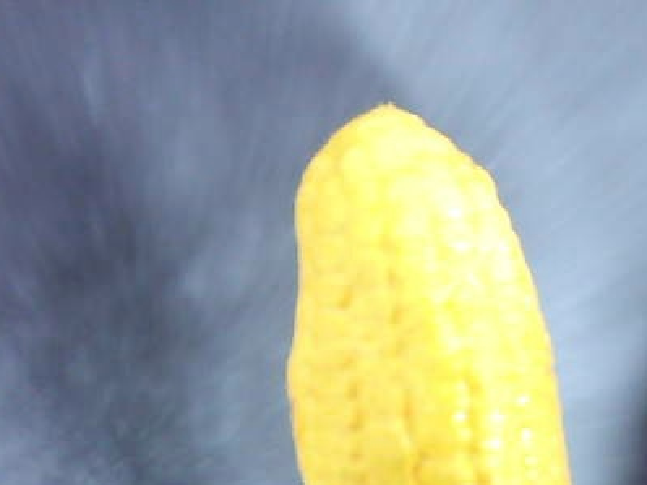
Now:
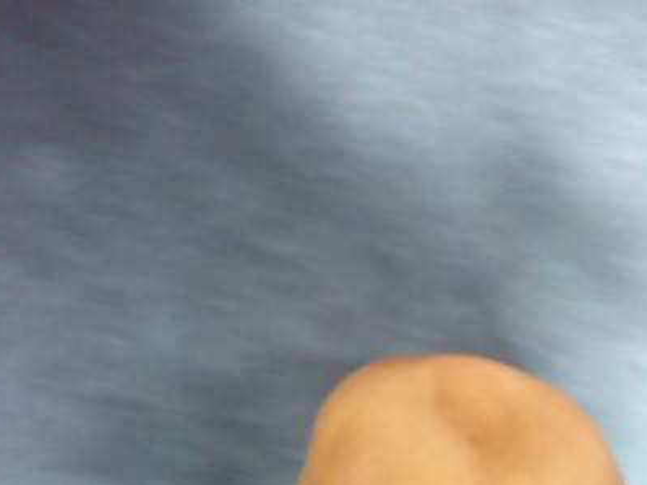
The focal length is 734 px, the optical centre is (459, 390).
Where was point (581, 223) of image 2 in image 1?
out of view
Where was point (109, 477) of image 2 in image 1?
out of view
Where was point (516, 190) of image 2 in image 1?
out of view
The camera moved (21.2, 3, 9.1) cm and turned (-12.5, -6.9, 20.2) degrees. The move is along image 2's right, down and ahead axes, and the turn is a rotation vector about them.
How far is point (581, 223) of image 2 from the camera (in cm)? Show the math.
Match in image 1: out of view, so can't triangulate
Depth by eye ≈ 13.9 cm
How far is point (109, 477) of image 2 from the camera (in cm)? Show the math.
Match in image 1: out of view, so can't triangulate
Depth by eye ≈ 14.0 cm
